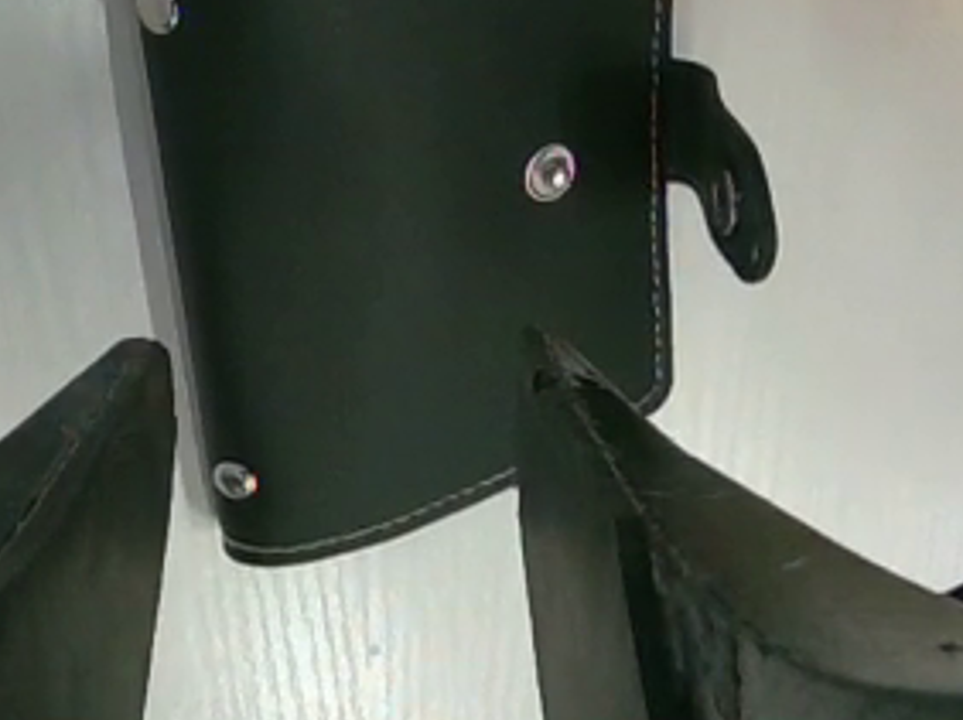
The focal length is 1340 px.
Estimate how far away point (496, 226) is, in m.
0.197
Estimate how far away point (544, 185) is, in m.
0.199
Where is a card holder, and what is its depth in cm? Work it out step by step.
Location: (431, 121)
Edge pixels: (171, 225), (744, 130)
Apparent size = √((744 - 171)² + (225 - 130)²) = 581 px
Physical size ≈ 8.5 cm
Distance = focal length · physical size / apparent size = 1340 · 8.5 / 581 = 19.6 cm
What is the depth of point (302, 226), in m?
0.183
